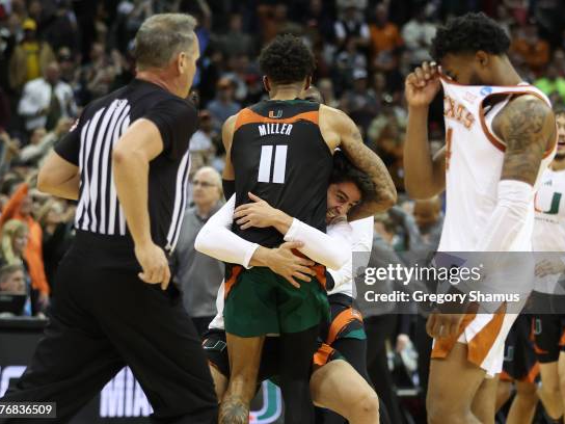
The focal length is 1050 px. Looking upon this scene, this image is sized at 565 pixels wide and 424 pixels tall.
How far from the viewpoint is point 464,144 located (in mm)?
5310

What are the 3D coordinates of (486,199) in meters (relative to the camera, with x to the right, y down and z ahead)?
(1.01, -0.06, 5.21)

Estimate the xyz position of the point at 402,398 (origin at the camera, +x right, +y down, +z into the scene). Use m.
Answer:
(1.13, 1.76, 9.92)

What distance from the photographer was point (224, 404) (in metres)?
5.30

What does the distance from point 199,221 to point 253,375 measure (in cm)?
450

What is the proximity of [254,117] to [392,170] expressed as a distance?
11763mm

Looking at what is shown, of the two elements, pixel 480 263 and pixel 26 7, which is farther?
pixel 26 7

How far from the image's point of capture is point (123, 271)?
15.8 feet

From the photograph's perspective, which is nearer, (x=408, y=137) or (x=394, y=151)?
(x=408, y=137)

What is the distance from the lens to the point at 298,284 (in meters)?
5.28

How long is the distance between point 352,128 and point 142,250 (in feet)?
4.64

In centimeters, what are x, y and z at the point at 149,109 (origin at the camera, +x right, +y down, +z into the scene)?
(-61, -47, 484)

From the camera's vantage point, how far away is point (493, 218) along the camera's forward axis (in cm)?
498

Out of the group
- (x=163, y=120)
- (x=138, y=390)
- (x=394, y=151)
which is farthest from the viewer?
(x=394, y=151)

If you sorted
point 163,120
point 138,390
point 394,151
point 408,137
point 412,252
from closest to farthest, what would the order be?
1. point 163,120
2. point 408,137
3. point 138,390
4. point 412,252
5. point 394,151

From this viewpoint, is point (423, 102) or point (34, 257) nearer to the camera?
point (423, 102)

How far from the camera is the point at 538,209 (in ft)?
27.4

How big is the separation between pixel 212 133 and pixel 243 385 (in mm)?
10859

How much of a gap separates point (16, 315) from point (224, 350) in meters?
4.09

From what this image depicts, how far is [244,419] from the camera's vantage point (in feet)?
17.3

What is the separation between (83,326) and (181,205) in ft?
2.39

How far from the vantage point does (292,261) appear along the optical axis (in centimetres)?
521

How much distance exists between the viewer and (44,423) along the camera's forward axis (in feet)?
16.2
